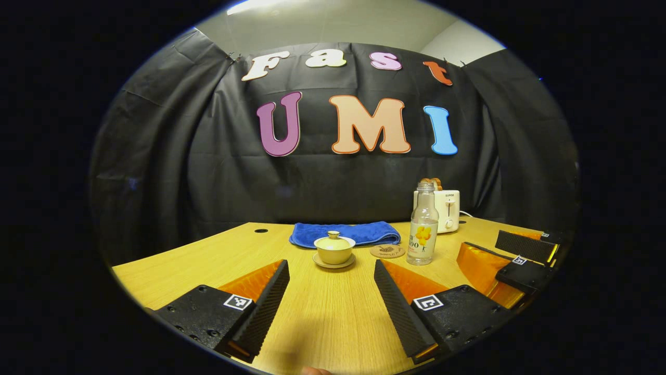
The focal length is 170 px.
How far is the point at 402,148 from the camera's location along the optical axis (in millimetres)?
657

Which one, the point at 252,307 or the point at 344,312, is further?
the point at 344,312

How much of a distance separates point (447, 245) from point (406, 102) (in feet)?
2.357

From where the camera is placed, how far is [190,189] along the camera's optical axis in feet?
2.192

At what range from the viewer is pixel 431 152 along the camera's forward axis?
0.652 meters

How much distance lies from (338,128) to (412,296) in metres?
0.687

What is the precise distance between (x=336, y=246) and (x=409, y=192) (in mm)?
507

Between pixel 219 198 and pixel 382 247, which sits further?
pixel 219 198

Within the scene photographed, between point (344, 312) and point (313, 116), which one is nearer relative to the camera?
point (344, 312)

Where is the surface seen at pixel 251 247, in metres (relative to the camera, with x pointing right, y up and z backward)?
(-0.227, -0.180, -0.407)

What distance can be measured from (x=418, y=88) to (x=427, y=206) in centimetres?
79.1

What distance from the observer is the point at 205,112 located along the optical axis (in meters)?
0.664

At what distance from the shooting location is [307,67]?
660 mm

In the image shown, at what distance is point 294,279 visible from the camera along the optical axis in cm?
25.9

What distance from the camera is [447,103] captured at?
2.076 feet

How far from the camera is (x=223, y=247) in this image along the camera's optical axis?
0.377 metres

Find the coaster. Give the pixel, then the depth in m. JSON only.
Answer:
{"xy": [387, 251], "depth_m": 0.371}

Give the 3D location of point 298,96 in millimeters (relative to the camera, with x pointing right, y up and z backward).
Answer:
(-136, 437, -562)
